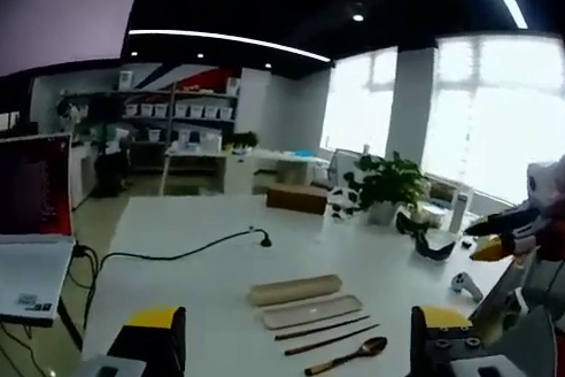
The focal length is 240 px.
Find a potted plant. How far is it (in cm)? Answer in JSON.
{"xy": [391, 184], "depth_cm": 114.0}
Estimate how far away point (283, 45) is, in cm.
402.1
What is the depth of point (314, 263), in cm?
74.1
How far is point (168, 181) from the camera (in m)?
4.091
